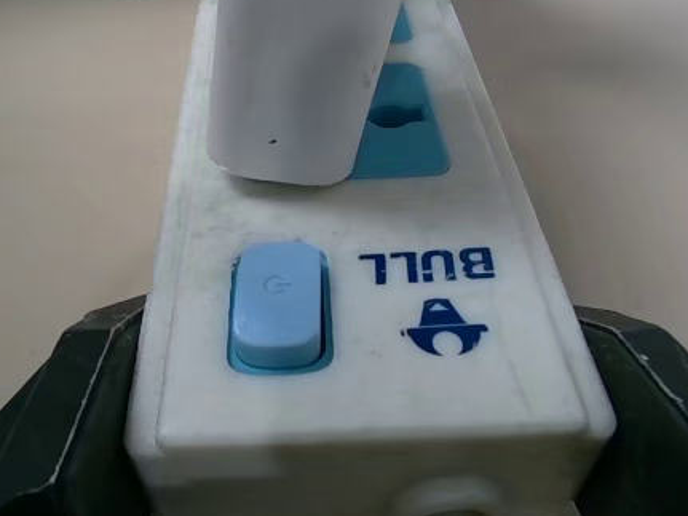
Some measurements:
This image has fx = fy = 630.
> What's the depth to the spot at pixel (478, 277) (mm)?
Approximately 82 mm
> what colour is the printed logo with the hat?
it's dark blue.
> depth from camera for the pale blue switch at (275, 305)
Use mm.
Approximately 73 mm
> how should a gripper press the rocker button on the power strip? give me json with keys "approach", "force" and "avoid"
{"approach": "come straight down from above with a closed fingertip on one end of the rocker", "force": "light, steady push until it tips", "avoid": "the socket openings and the plugged-in white piece"}
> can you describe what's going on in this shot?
a scuffed white power strip sits between two dark gripper fingers on a plain beige surface. it has a rocker button and an upside-down brand logo at the near end, and a white plug or adapter stands on it, partly hiding the sockets.
